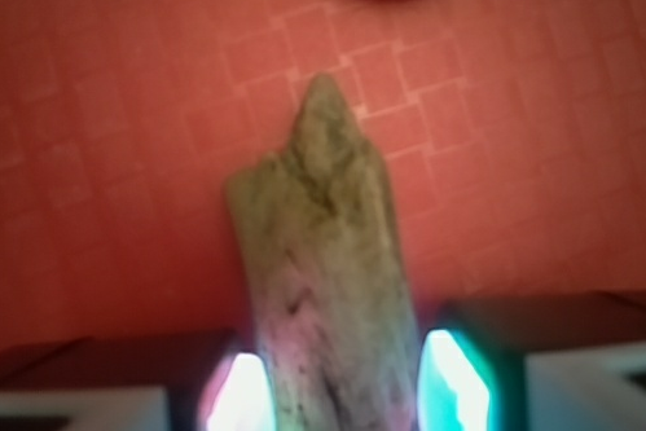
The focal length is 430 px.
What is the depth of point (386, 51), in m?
0.063
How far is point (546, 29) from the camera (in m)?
0.066
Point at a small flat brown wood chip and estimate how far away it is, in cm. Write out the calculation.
Location: (326, 334)
Endpoints: (253, 312), (408, 287)
Size in the image = √((408 − 253)² + (312 − 287)²) = 157 px
Physical size ≈ 2.0 cm
Distance = focal length × physical size ÷ size in the image = 430 × 2.0 ÷ 157 = 5.5 cm
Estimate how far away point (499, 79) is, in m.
0.066
